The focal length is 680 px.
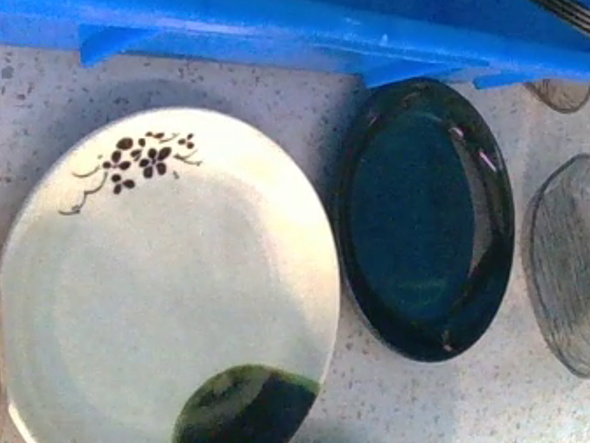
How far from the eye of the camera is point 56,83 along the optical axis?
0.25 m

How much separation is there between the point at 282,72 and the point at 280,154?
5.0cm

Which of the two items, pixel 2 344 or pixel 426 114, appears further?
pixel 426 114

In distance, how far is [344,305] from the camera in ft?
1.13

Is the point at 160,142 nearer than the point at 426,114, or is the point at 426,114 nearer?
the point at 160,142

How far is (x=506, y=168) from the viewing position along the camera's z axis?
44.5 cm

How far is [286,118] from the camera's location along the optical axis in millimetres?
325

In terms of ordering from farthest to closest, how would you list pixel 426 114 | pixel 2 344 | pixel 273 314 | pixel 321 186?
pixel 426 114 → pixel 321 186 → pixel 273 314 → pixel 2 344

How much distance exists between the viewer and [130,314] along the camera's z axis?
0.884 feet

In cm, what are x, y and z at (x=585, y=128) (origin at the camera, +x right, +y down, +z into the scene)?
(22.7, -7.2, 51.8)

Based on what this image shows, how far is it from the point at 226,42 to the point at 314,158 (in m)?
0.10

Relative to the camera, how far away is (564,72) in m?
0.31

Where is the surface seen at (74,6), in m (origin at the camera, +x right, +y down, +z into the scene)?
(-0.052, -0.051, 0.159)

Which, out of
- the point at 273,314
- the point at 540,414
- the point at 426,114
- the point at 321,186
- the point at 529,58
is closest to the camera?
the point at 529,58

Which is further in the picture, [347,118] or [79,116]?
[347,118]

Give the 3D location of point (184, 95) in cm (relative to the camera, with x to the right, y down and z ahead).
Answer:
(-4.7, -5.4, 29.0)

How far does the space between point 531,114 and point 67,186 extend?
1.110 ft

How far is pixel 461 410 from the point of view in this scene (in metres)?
0.40

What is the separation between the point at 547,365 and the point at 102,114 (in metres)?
0.34

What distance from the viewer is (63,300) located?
0.829 ft

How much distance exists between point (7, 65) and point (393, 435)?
257mm

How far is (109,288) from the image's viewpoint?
26.4 centimetres

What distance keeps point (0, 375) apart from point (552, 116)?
15.84 inches
